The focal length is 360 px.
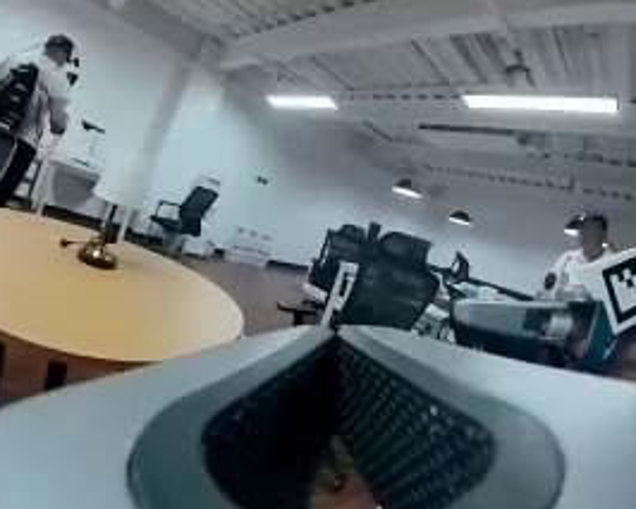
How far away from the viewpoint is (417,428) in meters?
0.08

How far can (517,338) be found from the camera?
0.910ft

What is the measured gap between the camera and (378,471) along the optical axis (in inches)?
3.89

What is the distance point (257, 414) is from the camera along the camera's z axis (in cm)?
8.7

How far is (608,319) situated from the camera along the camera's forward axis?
26.5 cm

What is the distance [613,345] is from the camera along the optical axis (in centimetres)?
26.2

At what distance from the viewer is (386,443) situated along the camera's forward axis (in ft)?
0.31
